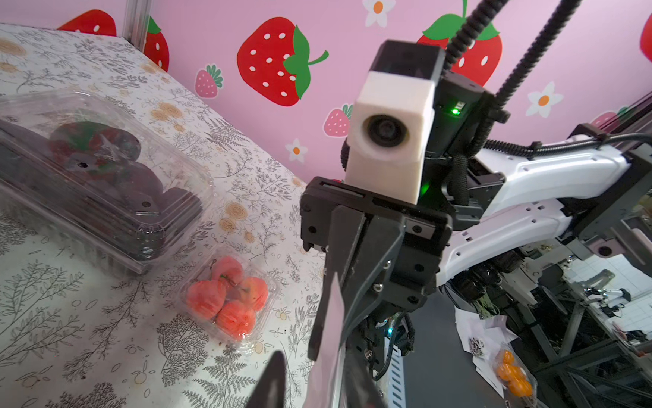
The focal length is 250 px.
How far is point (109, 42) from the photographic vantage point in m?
0.549

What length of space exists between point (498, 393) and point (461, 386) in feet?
0.423

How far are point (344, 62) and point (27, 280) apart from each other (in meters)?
0.583

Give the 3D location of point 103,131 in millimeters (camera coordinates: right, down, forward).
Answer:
(-248, -75, 274)

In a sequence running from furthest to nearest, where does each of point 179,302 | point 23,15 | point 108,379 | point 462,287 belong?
point 462,287, point 23,15, point 179,302, point 108,379

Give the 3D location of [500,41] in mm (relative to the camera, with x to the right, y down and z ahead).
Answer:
(325, -281, 492)

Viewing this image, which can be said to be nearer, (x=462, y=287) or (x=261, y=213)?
(x=261, y=213)

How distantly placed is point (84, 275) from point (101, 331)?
59 mm

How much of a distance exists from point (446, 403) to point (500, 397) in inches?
7.61

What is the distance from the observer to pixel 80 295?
0.743 ft

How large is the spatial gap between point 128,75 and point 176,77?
0.163 metres

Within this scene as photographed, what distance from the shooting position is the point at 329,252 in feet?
0.431

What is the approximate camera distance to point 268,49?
0.586 metres

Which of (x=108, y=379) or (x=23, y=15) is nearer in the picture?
(x=108, y=379)

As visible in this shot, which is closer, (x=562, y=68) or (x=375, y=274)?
(x=375, y=274)

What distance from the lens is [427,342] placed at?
480mm

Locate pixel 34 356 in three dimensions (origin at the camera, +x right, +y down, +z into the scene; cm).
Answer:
(-23.1, 11.3, 18.4)

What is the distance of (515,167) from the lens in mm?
279

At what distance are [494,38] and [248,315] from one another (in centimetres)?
61.0

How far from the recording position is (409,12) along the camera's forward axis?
505mm

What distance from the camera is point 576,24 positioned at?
0.465 metres

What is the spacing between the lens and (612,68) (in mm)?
477

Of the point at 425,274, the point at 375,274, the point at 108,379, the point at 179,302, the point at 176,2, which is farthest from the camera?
the point at 176,2
